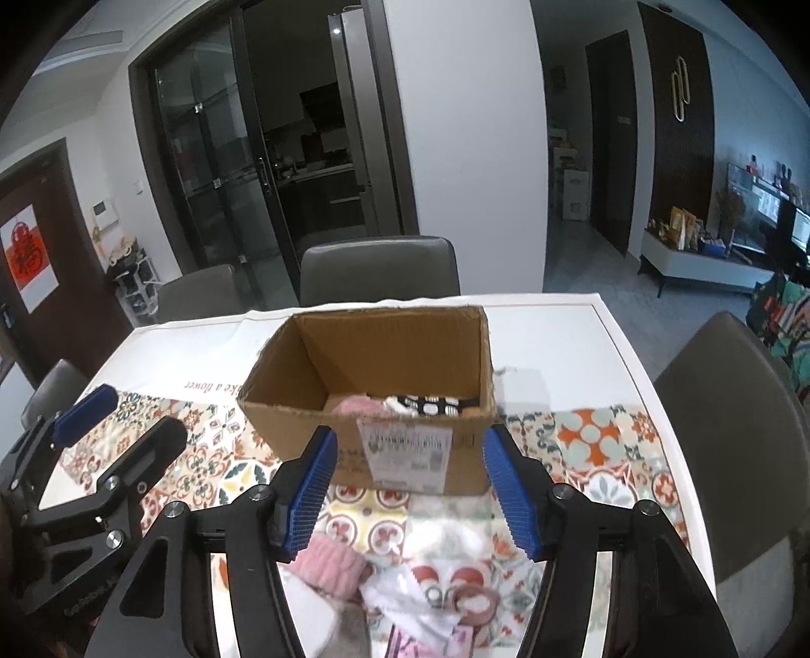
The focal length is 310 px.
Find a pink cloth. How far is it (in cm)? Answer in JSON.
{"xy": [327, 565], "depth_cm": 22.5}
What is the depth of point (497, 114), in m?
0.942
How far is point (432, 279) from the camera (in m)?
0.625
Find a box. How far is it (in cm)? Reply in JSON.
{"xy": [319, 359], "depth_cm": 40.2}
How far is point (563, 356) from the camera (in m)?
0.451
